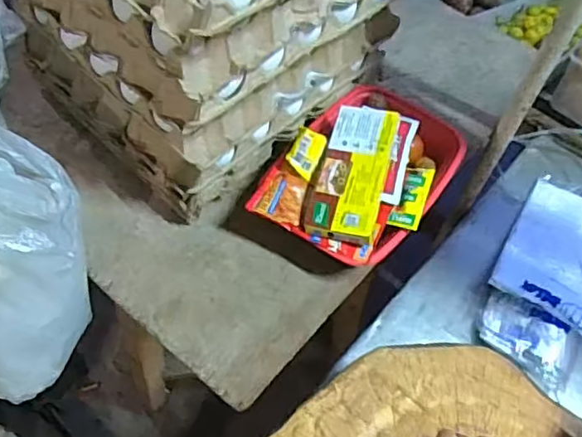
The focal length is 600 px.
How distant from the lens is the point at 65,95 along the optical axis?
0.653 meters

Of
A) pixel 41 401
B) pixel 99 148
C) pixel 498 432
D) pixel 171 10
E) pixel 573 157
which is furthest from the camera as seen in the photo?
pixel 41 401

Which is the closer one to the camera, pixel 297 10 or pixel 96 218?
pixel 297 10

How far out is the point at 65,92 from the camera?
0.650 metres

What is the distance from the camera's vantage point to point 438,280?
761 millimetres

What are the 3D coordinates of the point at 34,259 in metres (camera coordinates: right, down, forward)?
(-0.194, 0.031, 0.449)

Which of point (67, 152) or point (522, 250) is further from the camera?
point (522, 250)

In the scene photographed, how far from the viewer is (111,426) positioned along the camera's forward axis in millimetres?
1297

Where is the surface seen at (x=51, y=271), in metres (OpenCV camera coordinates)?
(-0.185, 0.041, 0.460)

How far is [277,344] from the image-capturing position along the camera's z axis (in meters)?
0.541

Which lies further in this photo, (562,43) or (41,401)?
(41,401)

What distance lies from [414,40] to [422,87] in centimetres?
8.8

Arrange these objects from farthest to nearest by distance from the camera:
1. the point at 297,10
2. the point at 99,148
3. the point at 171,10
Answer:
the point at 99,148 > the point at 297,10 > the point at 171,10

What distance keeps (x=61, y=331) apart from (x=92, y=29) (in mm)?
269

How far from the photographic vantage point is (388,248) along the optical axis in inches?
22.06

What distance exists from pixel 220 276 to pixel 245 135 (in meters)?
0.137

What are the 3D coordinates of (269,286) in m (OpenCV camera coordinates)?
(-0.020, 0.065, 0.573)

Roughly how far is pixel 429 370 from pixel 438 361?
13 millimetres

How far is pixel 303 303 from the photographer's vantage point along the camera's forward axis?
566 mm

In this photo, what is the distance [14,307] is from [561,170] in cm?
74.9

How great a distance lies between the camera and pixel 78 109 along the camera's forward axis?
2.112ft

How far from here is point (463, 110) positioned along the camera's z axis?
2.367 feet

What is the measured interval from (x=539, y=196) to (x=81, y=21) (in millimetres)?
626
